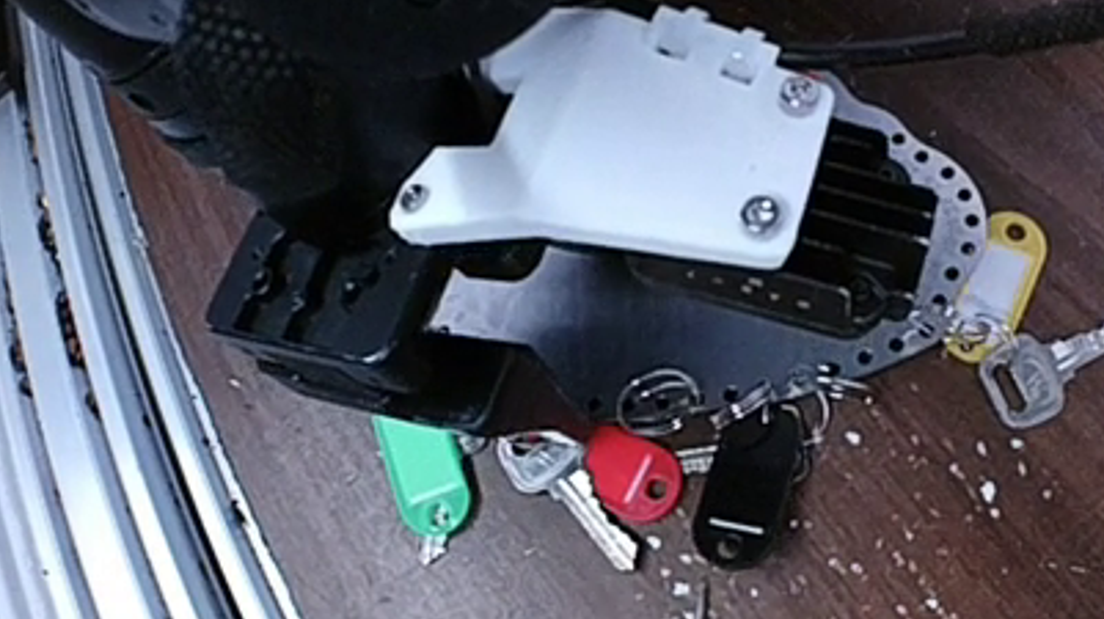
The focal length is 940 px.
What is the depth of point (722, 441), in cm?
24.9
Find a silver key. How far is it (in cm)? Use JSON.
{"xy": [1025, 375], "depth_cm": 24.5}
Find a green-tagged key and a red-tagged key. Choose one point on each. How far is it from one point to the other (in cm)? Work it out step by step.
Green-tagged key: pixel (425, 463), depth: about 26.0 cm
Red-tagged key: pixel (640, 477), depth: about 24.9 cm
Offset across the image: about 6.3 cm
Depth offset = 26.0 - 24.9 = 1.1 cm
Total distance = sqrt(offset across the image^2 + depth offset^2) = sqrt(6.3^2 + 1.1^2) = 6.4 cm
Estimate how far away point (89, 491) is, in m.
0.280
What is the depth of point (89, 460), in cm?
28.5
